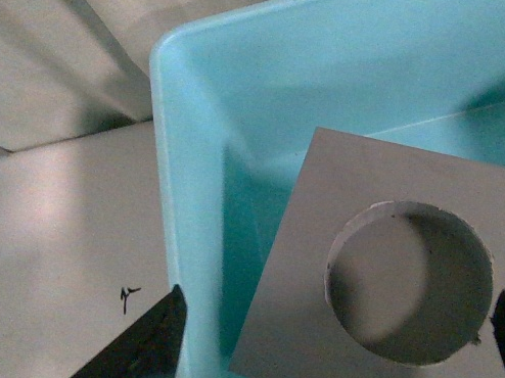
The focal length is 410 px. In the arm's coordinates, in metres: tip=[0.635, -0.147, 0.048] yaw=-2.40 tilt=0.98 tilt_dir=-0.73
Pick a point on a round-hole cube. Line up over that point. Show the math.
Round-hole cube: at (407, 296)
Going straight down, the gripper lands at: (333, 316)
Gap right in the picture ≈ 0.023 m
Gap up in the picture ≈ 0.006 m
Picture right, in the arm's axes = (cos(yaw), sin(yaw)) = (cos(-2.40), sin(-2.40)) = (-0.737, -0.675)
Picture up, in the arm's axes = (-sin(yaw), cos(yaw)) = (0.675, -0.737)
Move = gap right × picture right + gap up × picture up = 0.023 × (-0.737, -0.675) + 0.006 × (0.675, -0.737) = (-0.013, -0.020) m
New position = tip + move = (0.635, -0.147) + (-0.013, -0.020) = (0.622, -0.167) m
Distance to move = √((-0.013)² + (-0.020)²) = 0.024 m
Lined up before moving (within 0.02 m)? 0.024 ≥ 0.02, so no
